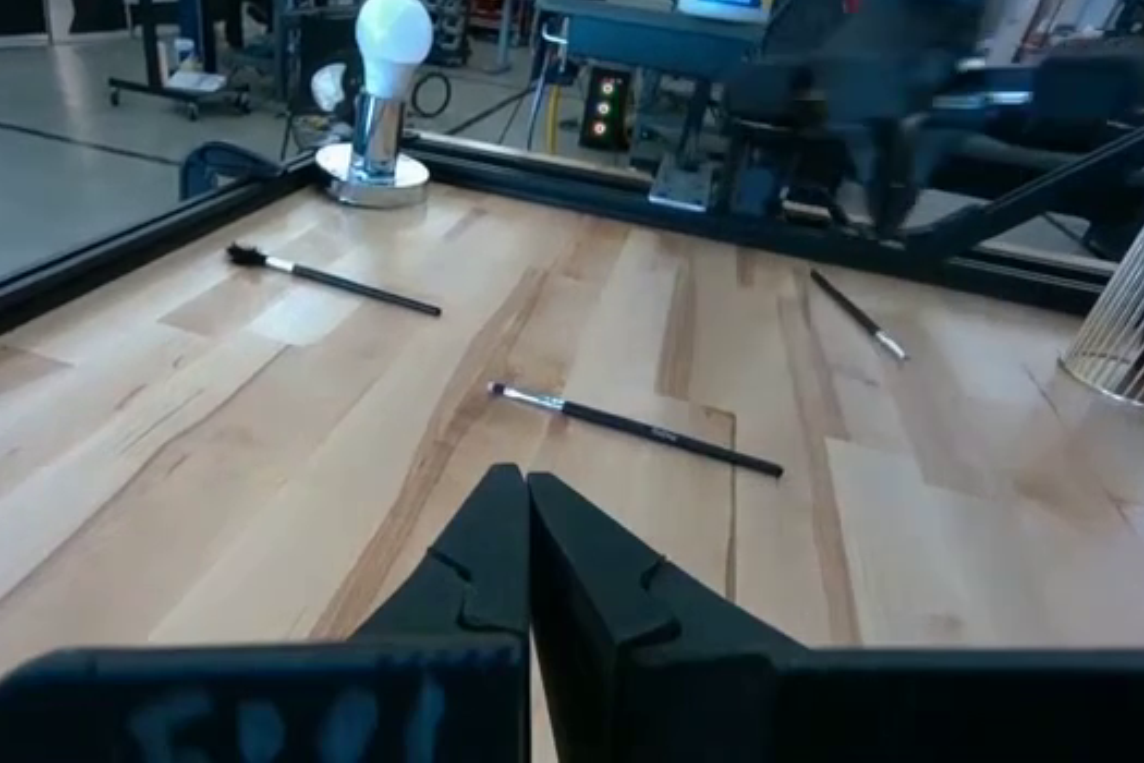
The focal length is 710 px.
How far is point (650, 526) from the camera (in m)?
0.284
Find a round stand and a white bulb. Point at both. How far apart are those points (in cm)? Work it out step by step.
Round stand: at (406, 192), depth ≈ 57.8 cm
White bulb: at (391, 25), depth ≈ 52.3 cm
Gap in the image plane ≈ 11.2 cm
Depth gap = 57.8 - 52.3 = 5.5 cm
Distance = √(gap in the image plane² + depth gap²) = √(11.2² + 5.5²) = 12.5 cm
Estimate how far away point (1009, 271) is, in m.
0.551
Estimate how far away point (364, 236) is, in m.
0.519
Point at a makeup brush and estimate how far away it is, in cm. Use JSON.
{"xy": [247, 258], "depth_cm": 45.4}
